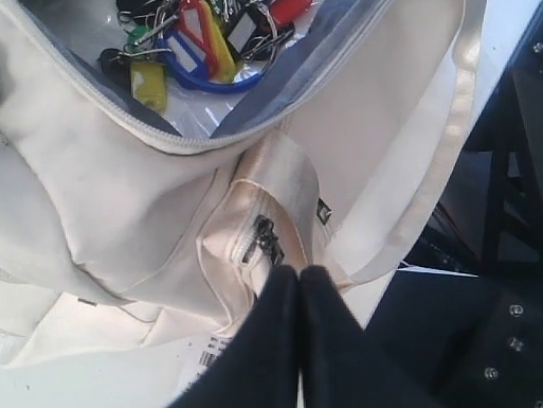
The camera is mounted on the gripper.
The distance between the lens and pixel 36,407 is 327 mm.
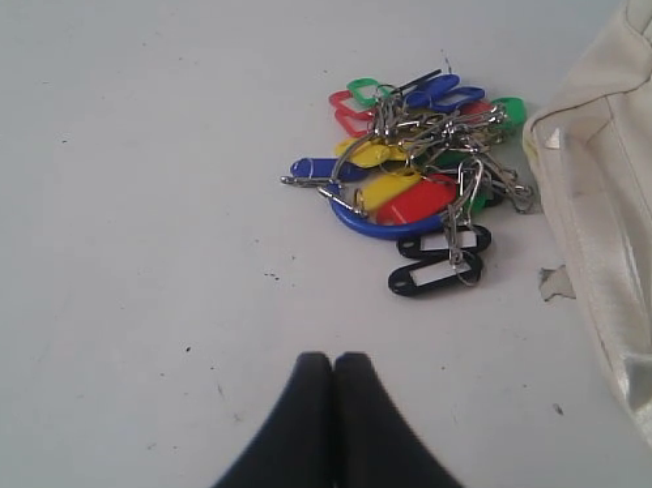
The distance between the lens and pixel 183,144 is 425 mm.
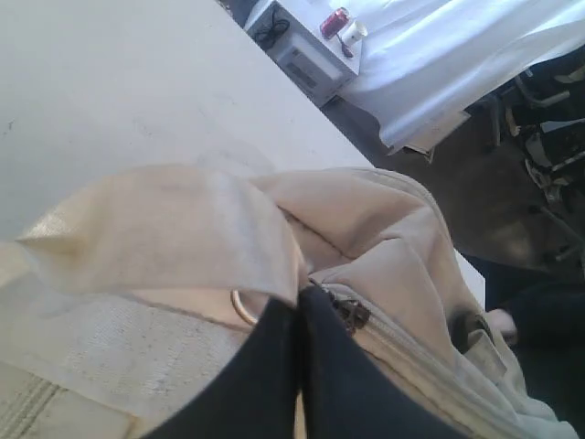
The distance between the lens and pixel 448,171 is 2589 mm.
